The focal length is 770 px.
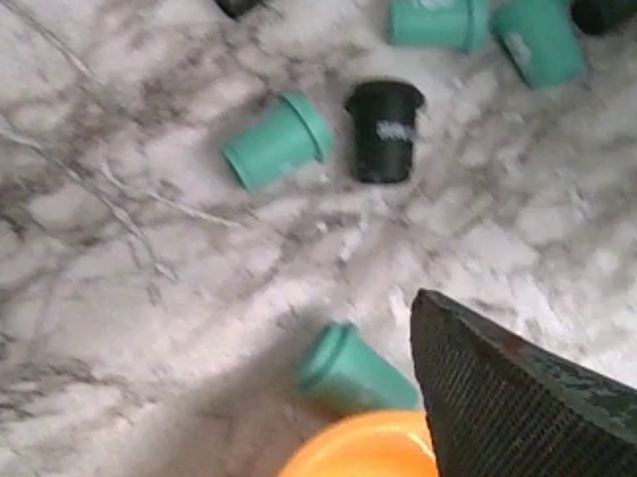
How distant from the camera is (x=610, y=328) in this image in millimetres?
358

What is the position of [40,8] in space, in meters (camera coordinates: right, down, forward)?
(-0.140, -0.116, 0.370)

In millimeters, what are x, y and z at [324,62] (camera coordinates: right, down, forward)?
(2, -87, 383)

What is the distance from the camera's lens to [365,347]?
309 millimetres

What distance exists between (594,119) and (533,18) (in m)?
0.06

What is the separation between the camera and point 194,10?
38.3 centimetres

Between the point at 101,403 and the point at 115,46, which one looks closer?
the point at 101,403

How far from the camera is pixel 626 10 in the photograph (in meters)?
0.39

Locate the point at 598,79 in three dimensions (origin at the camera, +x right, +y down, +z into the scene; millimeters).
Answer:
(136, -79, 402)

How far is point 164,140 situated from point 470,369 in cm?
26.0

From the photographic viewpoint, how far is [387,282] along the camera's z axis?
1.144 feet

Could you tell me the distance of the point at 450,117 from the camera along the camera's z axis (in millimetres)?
383

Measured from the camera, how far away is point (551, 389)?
10.0 centimetres

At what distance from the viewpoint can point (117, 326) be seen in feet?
1.06

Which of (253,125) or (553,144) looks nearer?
(253,125)

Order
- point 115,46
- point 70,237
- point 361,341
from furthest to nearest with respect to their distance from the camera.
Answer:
point 115,46, point 70,237, point 361,341

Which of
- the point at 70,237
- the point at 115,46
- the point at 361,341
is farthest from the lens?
the point at 115,46

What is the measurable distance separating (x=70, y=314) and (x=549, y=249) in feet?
0.71

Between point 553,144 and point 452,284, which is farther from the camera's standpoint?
point 553,144

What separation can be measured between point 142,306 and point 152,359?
0.077 feet

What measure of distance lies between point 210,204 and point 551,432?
0.27 m

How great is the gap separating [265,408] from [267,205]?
3.57 inches

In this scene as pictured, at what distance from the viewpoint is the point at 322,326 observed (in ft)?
1.11
